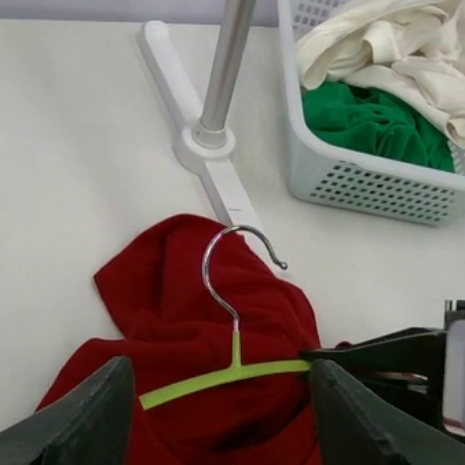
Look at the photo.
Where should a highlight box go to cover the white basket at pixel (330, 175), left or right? right
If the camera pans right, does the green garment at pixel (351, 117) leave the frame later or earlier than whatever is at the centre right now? later
